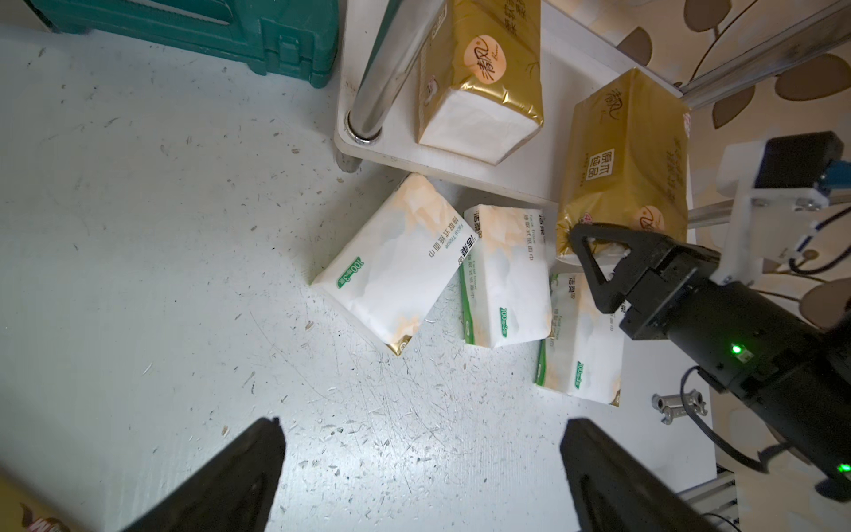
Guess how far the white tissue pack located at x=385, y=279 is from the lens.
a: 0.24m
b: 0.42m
a
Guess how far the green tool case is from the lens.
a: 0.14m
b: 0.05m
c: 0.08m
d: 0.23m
d
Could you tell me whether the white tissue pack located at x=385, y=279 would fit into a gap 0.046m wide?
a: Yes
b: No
b
